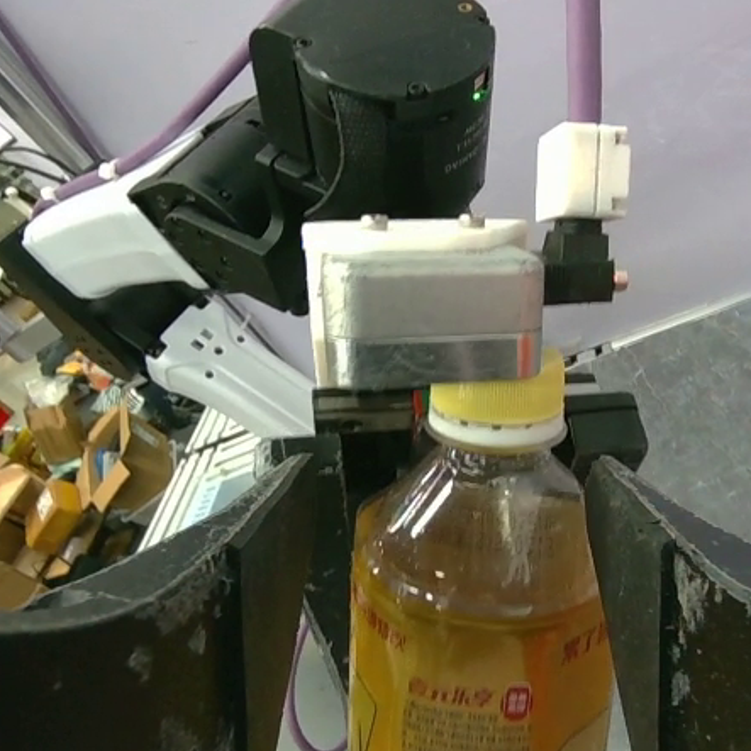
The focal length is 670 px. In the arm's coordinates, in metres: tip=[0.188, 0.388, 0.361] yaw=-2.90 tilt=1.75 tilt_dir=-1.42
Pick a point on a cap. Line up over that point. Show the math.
Cap: pixel (521, 407)
Going straight down, the gripper lands at: (450, 470)
Error right in the image ~ 0.022 m
Error up in the image ~ -0.001 m
Image right, in the arm's axes = (cos(yaw), sin(yaw)) = (cos(-2.90), sin(-2.90)) = (-0.971, -0.239)
Image up, in the arm's axes = (-sin(yaw), cos(yaw)) = (0.239, -0.971)
Move = error right * image right + error up * image up = 0.022 * (-0.971, -0.239) + (-0.001) * (0.239, -0.971) = (-0.022, -0.004) m
Goal = tip + move = (0.188, 0.388) + (-0.022, -0.004) = (0.166, 0.384) m
Length of the move = sqrt((-0.022)**2 + (-0.004)**2) = 0.022 m
Lined up before moving (within 0.02 m)? 0.022 >= 0.02, so no
